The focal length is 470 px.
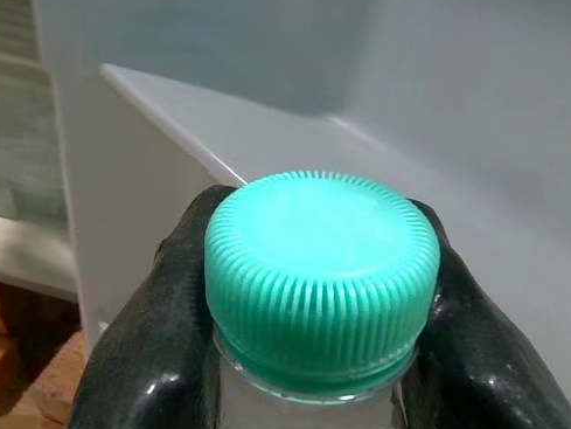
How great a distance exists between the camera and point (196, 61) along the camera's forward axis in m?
0.243

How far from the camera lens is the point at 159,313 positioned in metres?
0.060

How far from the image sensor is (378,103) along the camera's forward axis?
192 millimetres

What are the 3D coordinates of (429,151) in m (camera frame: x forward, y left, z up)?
(0.181, -0.054, 0.024)

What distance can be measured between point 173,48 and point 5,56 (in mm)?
387

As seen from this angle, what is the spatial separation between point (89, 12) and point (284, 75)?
0.355 ft

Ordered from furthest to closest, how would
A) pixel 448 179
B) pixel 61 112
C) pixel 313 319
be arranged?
pixel 61 112
pixel 448 179
pixel 313 319

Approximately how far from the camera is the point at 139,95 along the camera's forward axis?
8.60 inches

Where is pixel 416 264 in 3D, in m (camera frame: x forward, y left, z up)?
(0.060, -0.016, -0.006)

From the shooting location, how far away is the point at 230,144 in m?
0.196

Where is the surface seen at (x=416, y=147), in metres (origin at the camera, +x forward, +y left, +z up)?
(0.184, -0.050, 0.026)

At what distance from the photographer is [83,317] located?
0.382m

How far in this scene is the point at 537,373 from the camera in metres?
0.060

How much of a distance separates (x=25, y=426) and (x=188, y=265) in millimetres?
794

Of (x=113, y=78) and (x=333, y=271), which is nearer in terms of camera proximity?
(x=333, y=271)

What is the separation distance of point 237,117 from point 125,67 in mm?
73

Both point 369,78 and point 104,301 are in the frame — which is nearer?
point 369,78

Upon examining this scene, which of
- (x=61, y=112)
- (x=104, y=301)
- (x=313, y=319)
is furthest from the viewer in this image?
(x=104, y=301)

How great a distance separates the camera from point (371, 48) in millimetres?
186

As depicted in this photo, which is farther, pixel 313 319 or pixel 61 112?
pixel 61 112

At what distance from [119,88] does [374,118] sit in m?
0.126

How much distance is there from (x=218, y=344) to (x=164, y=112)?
0.165m

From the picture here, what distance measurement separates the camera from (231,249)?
0.061m
